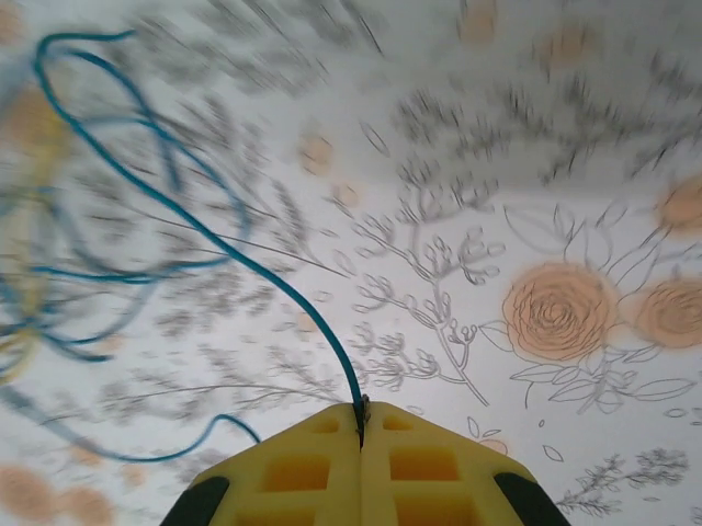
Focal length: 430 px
The range from the camera to the surface at (450, 139) is 15 cm.
In this image, the depth of the surface at (398, 183) is roughly 16 cm.
From the viewpoint of this photo, the surface at (85, 159) is 17 cm away.
The real-world distance between the surface at (553, 242) and the surface at (85, 159) is approximately 19 cm.
